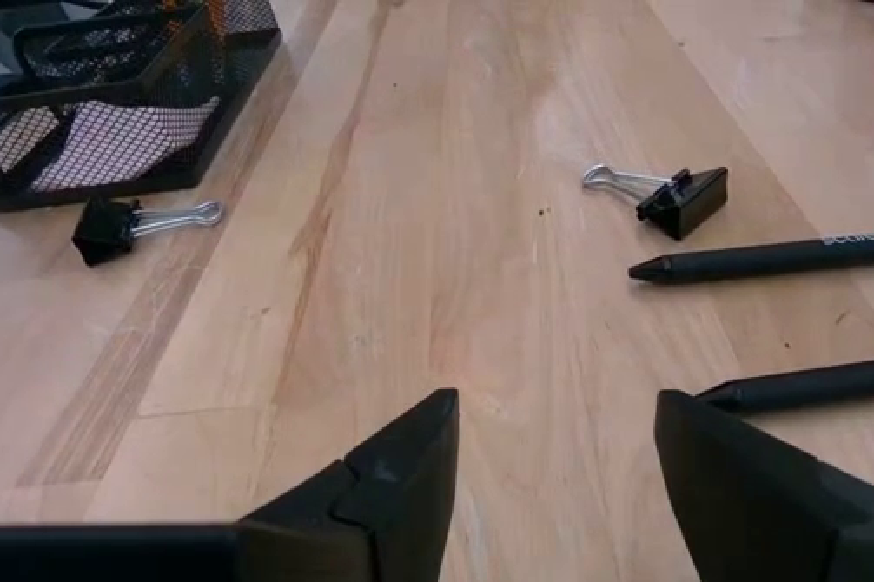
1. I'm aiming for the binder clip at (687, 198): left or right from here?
right
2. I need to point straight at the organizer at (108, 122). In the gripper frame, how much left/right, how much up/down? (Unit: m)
left: 0.215 m and up: 0.049 m
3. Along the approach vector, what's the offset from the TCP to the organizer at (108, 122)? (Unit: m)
approx. 0.208 m
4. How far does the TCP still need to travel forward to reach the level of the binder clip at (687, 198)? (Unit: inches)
approx. 4.3 in
